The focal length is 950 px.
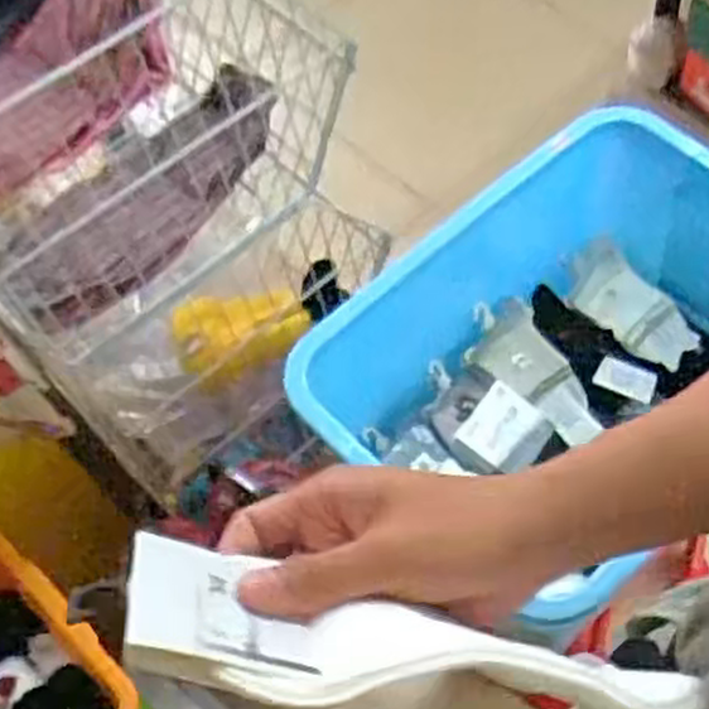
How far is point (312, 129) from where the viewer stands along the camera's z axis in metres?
1.111

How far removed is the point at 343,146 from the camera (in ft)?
7.480

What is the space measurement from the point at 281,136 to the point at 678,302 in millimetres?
491

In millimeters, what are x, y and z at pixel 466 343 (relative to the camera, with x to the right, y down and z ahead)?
(129, -12, 1080)

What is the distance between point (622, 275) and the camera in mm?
1091

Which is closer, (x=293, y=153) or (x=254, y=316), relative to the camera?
(x=293, y=153)

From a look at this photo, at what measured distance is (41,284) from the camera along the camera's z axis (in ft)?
3.231

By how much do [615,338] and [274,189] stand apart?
43.8 centimetres

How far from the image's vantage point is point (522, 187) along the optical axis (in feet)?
3.348

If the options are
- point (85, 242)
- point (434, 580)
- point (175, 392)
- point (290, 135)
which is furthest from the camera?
point (175, 392)

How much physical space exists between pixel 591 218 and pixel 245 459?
0.552 metres

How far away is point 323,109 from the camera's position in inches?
42.78

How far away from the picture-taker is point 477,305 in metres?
1.081

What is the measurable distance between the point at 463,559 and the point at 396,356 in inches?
28.02

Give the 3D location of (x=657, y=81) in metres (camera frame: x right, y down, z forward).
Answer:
(0.667, -0.595, 2.083)

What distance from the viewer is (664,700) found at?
329 mm

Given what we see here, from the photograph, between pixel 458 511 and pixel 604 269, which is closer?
pixel 458 511

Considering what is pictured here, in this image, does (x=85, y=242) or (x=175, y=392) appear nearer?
(x=85, y=242)

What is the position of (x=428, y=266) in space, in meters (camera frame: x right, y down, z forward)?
(0.082, -0.093, 1.037)

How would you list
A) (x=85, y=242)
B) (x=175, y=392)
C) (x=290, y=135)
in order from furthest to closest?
1. (x=175, y=392)
2. (x=290, y=135)
3. (x=85, y=242)

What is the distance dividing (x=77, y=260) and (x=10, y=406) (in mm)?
185

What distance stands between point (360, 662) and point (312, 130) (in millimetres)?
863

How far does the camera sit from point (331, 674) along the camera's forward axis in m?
0.323
